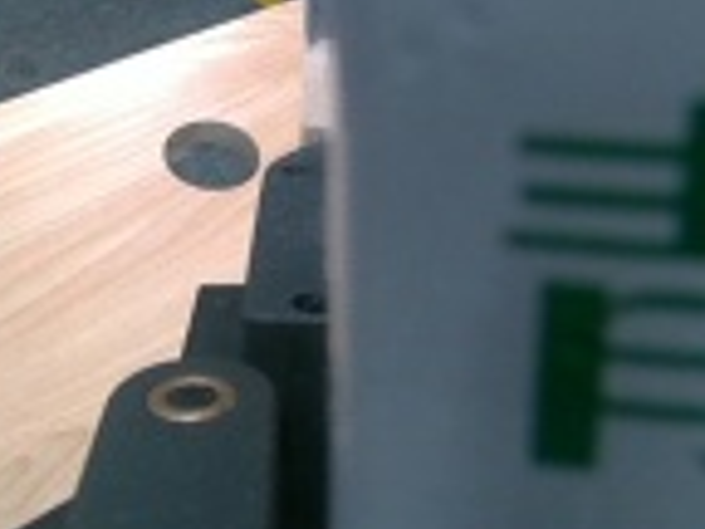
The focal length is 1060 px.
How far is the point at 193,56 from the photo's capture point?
1.945 feet

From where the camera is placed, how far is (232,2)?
1.602m

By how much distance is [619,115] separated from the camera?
4.5 cm

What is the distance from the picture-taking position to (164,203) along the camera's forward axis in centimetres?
51.9

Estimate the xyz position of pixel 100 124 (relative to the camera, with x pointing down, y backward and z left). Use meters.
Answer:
(-0.073, -0.544, 0.131)

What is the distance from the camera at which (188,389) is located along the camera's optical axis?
8.5 cm

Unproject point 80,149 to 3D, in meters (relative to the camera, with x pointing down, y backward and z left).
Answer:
(-0.059, -0.531, 0.137)

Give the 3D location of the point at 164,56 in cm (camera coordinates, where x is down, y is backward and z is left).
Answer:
(-11.8, -58.8, 10.6)

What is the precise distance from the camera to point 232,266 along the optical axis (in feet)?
1.653

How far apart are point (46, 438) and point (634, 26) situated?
41.7cm

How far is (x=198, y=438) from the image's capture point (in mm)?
79

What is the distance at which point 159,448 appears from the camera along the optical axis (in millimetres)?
78

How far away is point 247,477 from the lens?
0.075 metres
